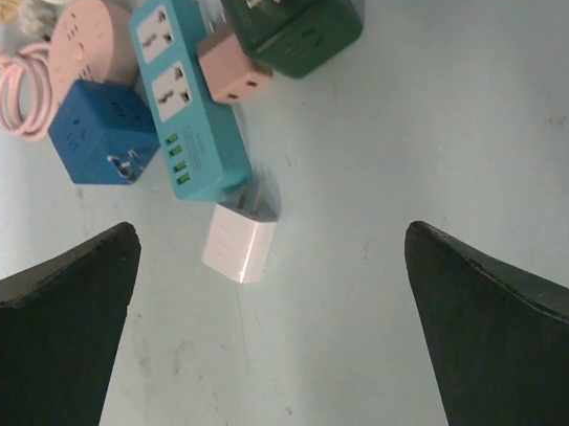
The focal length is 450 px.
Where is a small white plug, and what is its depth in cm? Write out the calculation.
Position in the image: (241, 229)
Edge pixels: (210, 226), (270, 242)
Span in pixels = sqrt((270 - 210)^2 + (242 - 226)^2) = 62 px
Physical span: about 4.2 cm
Depth = focal length * physical span / span in pixels = 450 * 4.2 / 62 = 30.5 cm
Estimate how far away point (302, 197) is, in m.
0.29
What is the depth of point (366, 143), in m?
0.27
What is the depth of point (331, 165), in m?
0.28
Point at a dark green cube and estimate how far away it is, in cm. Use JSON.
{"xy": [291, 15], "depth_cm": 23.3}
